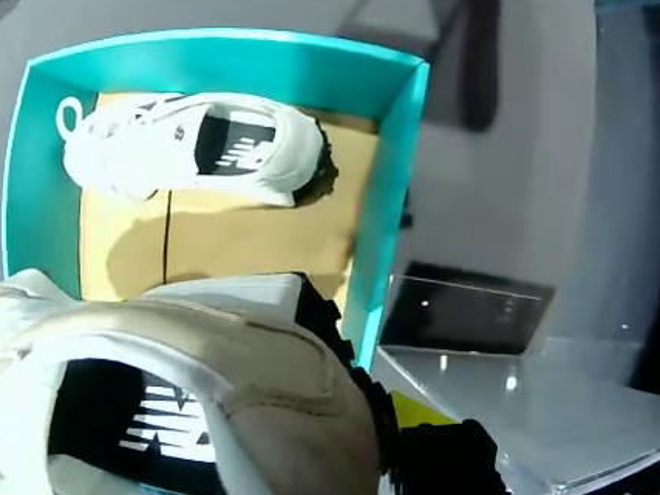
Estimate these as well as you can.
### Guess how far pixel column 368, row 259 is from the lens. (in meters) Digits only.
0.247

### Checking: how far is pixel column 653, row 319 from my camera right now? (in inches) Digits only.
42.5

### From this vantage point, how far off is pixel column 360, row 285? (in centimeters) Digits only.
26.6

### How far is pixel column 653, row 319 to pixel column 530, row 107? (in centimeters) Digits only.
175.3

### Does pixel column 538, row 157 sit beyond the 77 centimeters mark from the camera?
Nope

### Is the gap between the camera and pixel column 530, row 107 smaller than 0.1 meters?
Nope

